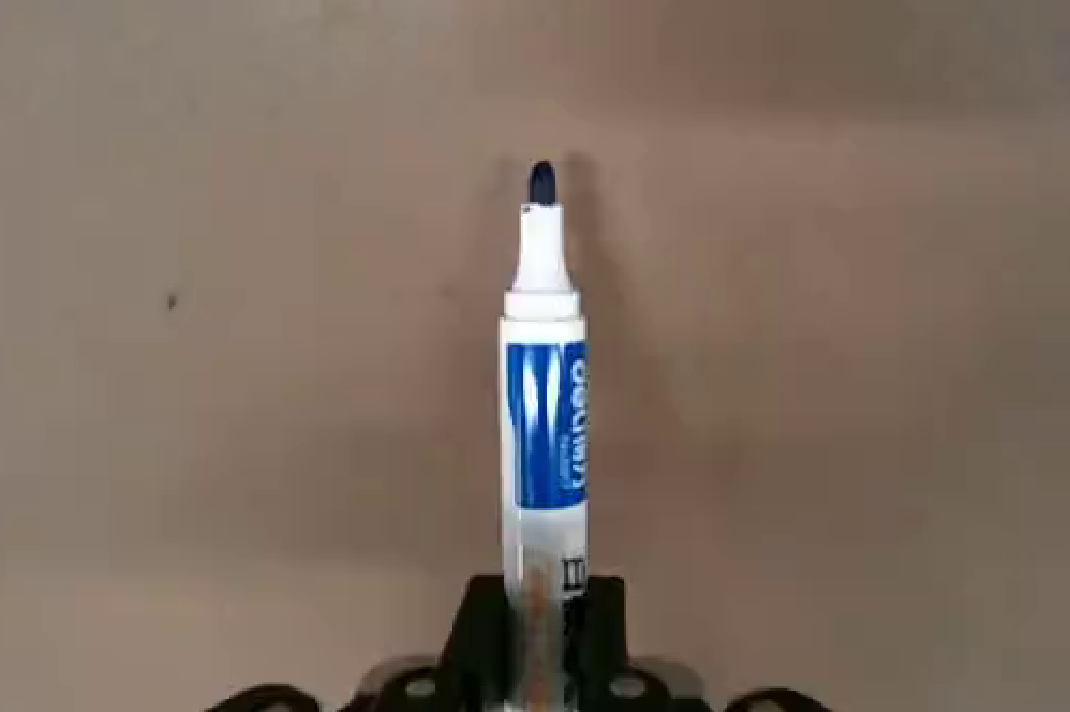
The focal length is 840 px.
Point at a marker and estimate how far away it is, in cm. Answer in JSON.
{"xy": [543, 372], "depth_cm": 13.4}
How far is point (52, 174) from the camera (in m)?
0.165
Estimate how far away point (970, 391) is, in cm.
16.4
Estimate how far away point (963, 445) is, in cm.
16.9
